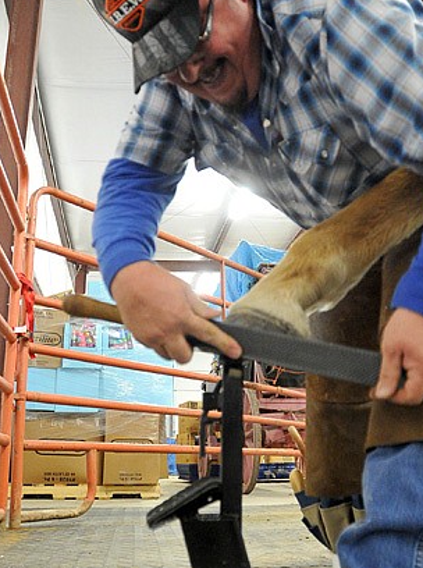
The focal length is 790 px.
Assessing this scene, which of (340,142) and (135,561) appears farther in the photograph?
(135,561)

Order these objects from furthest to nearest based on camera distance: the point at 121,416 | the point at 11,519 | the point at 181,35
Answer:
the point at 121,416, the point at 11,519, the point at 181,35

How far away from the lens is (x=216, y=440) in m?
5.57

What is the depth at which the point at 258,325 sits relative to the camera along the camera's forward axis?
1067 millimetres

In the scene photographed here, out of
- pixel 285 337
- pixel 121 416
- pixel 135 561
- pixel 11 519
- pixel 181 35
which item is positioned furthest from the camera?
pixel 121 416

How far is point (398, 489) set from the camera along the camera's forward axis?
1.03m

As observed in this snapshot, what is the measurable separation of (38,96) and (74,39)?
3.63 feet

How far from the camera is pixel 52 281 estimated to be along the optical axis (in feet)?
39.1

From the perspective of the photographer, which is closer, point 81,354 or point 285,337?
point 285,337

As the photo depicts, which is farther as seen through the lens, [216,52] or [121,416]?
[121,416]

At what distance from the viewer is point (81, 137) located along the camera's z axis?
28.8 ft

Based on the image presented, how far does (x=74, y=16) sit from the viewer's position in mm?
6441

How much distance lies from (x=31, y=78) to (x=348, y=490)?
463 cm

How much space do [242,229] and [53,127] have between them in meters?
4.24

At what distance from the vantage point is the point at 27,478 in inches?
193

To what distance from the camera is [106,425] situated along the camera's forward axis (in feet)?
17.2

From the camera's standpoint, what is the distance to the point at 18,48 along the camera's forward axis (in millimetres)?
5543

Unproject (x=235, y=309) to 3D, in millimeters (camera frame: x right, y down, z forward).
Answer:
(35, 35, 1105)

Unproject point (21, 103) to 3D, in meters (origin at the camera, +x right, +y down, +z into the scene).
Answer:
(-1.31, -1.25, 5.44)

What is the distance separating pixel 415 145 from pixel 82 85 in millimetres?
6910

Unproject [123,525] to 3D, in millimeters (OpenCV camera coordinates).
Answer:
(-350, 965, 3306)

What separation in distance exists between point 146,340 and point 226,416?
0.73 feet

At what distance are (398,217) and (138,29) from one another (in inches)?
19.8
